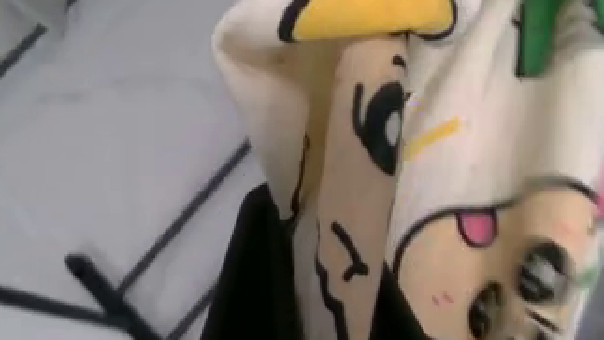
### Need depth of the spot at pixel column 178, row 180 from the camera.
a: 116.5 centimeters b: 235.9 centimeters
a

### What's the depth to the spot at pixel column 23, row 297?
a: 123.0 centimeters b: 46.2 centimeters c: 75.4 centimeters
c

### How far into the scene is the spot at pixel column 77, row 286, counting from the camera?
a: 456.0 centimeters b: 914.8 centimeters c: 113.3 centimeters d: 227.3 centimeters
c

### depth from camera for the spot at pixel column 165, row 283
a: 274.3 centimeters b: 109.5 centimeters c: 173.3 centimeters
b

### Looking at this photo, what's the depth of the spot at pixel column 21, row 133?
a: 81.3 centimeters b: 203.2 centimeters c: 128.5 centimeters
c

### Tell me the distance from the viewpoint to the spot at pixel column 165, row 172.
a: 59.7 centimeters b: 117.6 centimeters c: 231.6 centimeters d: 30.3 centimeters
b

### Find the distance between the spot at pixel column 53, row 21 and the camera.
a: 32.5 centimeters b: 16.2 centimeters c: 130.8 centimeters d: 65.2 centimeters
c

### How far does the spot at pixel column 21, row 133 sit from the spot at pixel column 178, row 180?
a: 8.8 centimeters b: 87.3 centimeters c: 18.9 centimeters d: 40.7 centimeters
d

